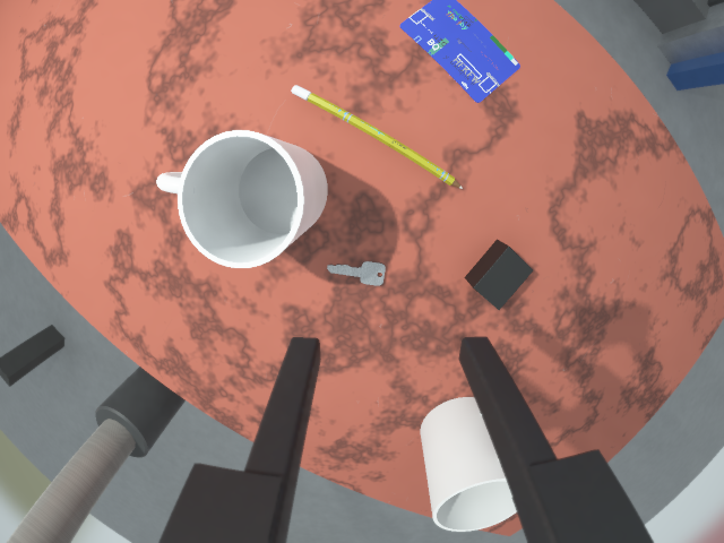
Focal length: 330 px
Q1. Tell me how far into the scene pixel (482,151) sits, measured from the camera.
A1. Estimated at 22.8 centimetres.

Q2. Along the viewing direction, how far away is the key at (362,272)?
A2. About 25.5 centimetres.

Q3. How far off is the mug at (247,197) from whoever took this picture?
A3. 24.0 centimetres.

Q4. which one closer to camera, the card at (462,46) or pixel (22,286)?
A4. The card at (462,46) is closest.

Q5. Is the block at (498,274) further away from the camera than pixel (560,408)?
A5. No.

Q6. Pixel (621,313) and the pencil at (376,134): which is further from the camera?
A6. Farther: pixel (621,313)

